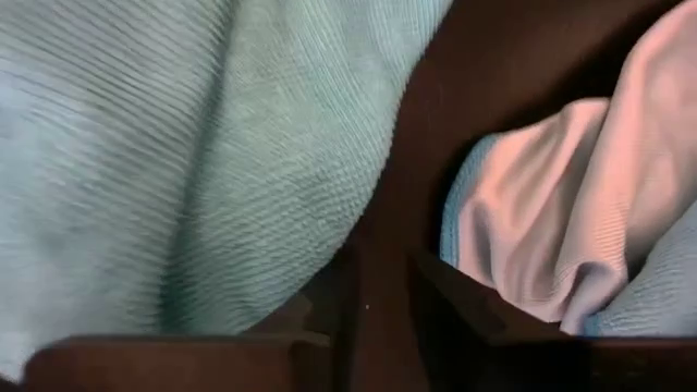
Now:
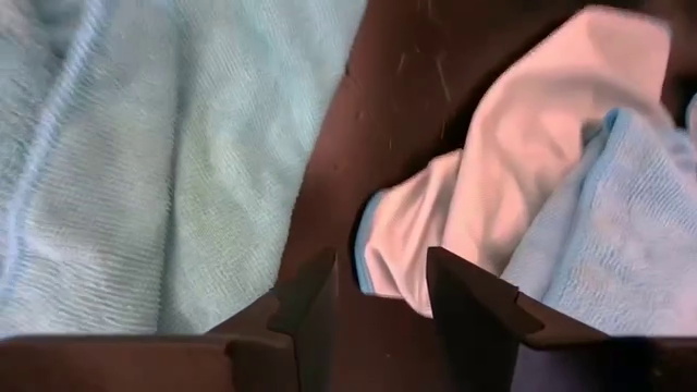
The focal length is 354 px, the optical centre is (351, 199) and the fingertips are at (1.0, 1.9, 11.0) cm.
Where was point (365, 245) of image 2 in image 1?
[464, 202]
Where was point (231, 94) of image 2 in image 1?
out of view
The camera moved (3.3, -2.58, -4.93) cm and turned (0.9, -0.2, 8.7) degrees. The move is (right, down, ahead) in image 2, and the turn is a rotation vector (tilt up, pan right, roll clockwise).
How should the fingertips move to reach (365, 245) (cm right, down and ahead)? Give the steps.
Same point in image 1: (464, 202)
Lens distortion: small
Without the rotation = (464, 202) rotated by (-0.9, 0.2, -8.7) degrees = (465, 190)
Disparity in x = 465 - 365 = 100 px
Pixels from centre = 465 - 351 = 114 px
Depth = (focal length * move right - pixels from centre * move ahead) / disparity = (354 * 3.3 - 114 * (-4.93)) / 100 = (1168.2 - (-562.02)) / 100 = 1730.22 / 100 = 17.3 cm
Right of the camera = (x - centre x) * depth / focal length = (365 - 351) * 17.3 / 354 = 0.7 cm
Down from the camera = (y - centre y) * depth / focal length = (245 - 199) * 17.3 / 354 = 2.2 cm
From the fingertips = (right, down, depth) - fingertips = (0.7, 2.2, 17.3) - (1.0, 1.9, 11.0) = (-0.3, 0.3, 6.3) cm
Between the fingers? no
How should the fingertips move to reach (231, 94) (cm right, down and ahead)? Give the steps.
Same point in image 1: out of view, so can't triangulate
Depth ≈ 14.3 cm
Right of the camera = (x - centre x) * depth / focal length = (231 - 351) * 14.3 / 354 = -4.8 cm
Down from the camera = (y - centre y) * depth / focal length = (94 - 199) * 14.3 / 354 = -4.2 cm
From the fingertips = (right, down, depth) - fingertips = (-4.8, -4.2, 14.3) - (1.0, 1.9, 11.0) = (-5.8, -6.1, 3.3) cm
Between the fingers? no
